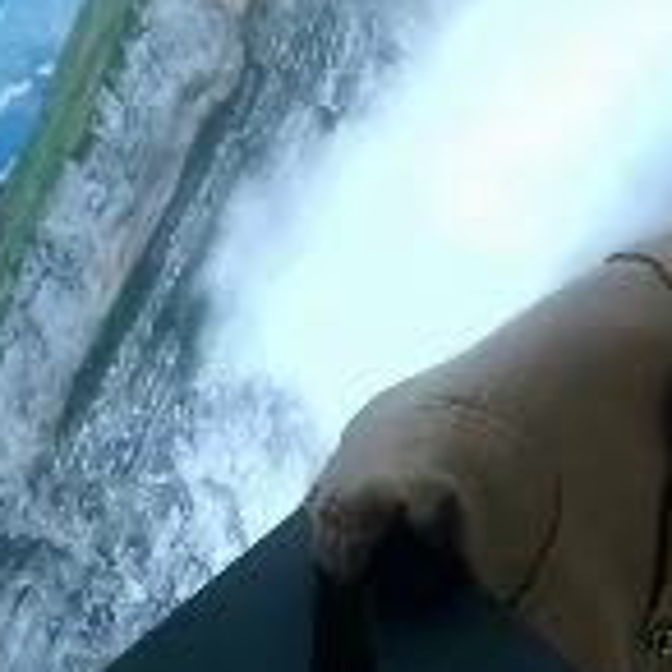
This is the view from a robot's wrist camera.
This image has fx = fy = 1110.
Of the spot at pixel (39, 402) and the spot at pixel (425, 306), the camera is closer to the spot at pixel (425, 306).
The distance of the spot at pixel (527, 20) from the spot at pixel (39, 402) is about 40.1 cm.
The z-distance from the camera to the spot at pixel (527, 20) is 59.9 cm.
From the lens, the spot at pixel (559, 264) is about 55.3 cm away.
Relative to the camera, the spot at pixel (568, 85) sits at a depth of 57.7 cm.
